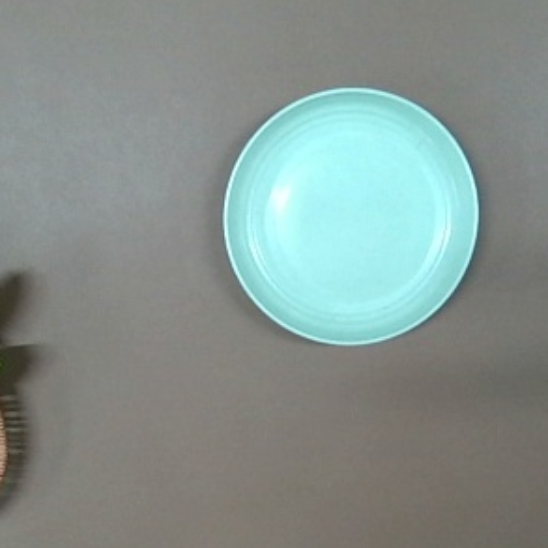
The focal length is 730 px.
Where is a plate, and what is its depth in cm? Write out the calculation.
Pixel: (350, 204)
Endpoints: (350, 88), (350, 345)
Size in pixels = 345 - 88 = 257 px
Physical size ≈ 19.9 cm
Depth = focal length * physical size / size in pixels = 730 * 19.9 / 257 = 56.5 cm
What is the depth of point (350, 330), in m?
0.592
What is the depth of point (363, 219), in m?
0.585
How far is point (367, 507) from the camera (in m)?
0.640
